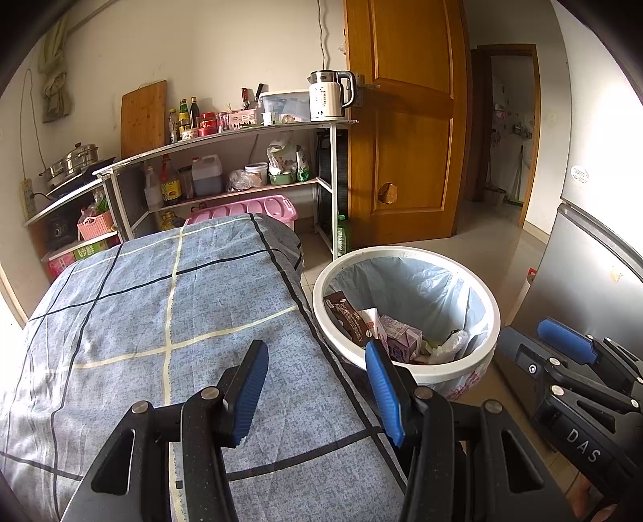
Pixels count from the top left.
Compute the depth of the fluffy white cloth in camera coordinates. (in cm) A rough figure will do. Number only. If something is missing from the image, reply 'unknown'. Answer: unknown
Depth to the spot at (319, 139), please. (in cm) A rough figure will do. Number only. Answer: 126
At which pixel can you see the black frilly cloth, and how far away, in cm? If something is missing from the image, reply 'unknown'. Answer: unknown
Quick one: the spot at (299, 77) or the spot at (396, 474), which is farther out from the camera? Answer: spot at (299, 77)
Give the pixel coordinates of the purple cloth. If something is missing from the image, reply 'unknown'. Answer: unknown
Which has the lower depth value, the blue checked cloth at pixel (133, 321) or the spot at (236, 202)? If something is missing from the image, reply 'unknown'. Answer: blue checked cloth at pixel (133, 321)
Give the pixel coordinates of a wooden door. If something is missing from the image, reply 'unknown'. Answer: (402, 133)
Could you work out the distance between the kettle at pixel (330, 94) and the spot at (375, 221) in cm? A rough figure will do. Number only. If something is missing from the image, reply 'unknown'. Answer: 75
